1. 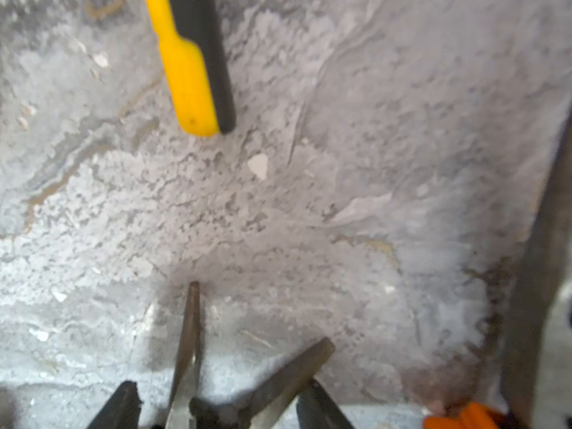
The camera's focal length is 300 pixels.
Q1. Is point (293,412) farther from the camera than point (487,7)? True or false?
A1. true

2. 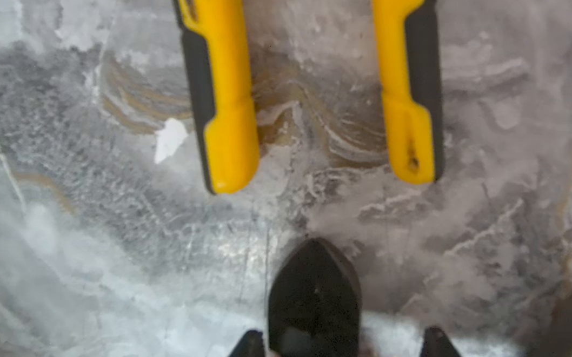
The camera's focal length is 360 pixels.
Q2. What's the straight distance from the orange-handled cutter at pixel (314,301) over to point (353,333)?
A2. Going straight from the orange-handled cutter at pixel (314,301) to point (353,333) covers 1.2 cm.

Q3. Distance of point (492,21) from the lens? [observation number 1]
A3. The camera is separated from point (492,21) by 7.4 cm.

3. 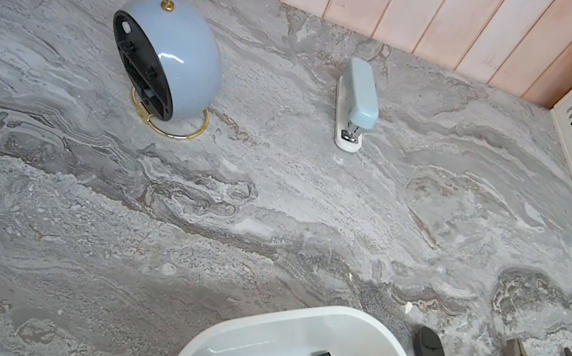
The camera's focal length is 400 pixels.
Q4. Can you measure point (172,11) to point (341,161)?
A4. Measured point to point, point (172,11) and point (341,161) are 20.2 cm apart.

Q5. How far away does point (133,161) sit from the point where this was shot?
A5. From the viewpoint of this photo, point (133,161) is 35.0 cm away.

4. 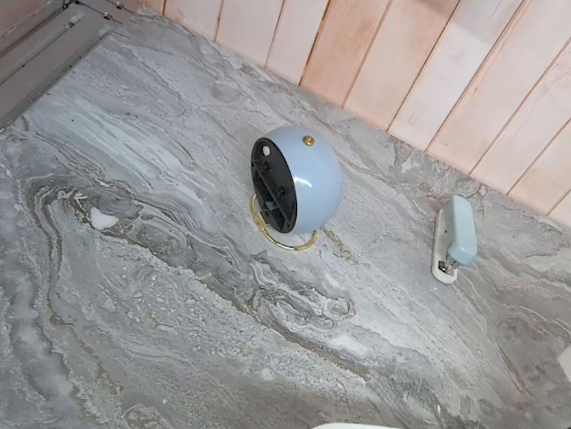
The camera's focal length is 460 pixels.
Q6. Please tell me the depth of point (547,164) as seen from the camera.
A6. The depth of point (547,164) is 60.1 cm.

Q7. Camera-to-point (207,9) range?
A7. The camera sees point (207,9) at a depth of 62.5 cm.

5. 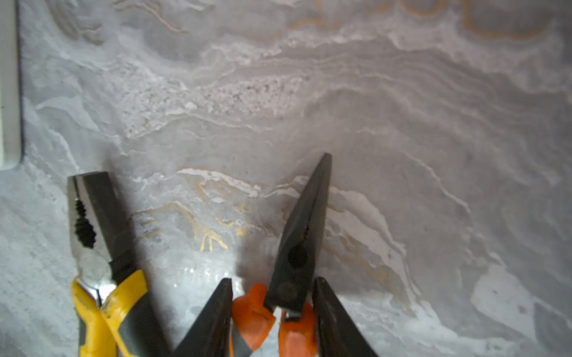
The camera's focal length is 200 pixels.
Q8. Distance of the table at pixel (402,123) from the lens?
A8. The table at pixel (402,123) lies at roughly 7.9 cm from the camera.

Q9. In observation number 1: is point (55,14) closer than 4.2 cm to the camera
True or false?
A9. false

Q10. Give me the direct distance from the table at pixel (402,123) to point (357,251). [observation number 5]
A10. The distance from the table at pixel (402,123) to point (357,251) is 5.5 cm.

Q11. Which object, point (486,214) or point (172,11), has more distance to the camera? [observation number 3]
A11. Of point (486,214) and point (172,11), the camera is farther from point (486,214).

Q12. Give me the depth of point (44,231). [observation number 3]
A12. Point (44,231) has a depth from the camera of 29.4 cm.

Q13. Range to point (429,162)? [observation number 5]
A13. Seen from the camera, point (429,162) lies at a depth of 8.0 cm.

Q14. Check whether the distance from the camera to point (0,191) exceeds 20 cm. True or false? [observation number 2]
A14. false

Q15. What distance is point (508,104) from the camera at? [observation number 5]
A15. Point (508,104) has a depth from the camera of 7.3 cm.

